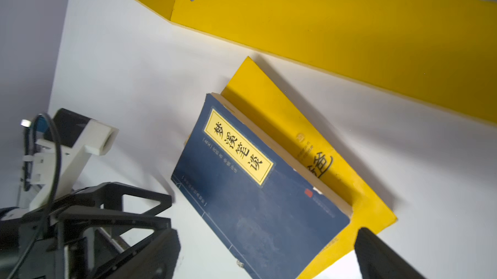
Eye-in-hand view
How far does the arm still need to advance before the fingertips are even with the yellow book seen at (270, 110)?
131 mm
How far does the arm still need to advance before the fingertips are even with the navy book seen at (272, 212)?
74 mm
Alignment to the yellow book seen at (270, 110), two components please: lateral and vertical.
6 mm to the right and 19 mm up
Where does the navy book seen at (272, 212) sit laterally compared with the fingertips?
8 mm to the right
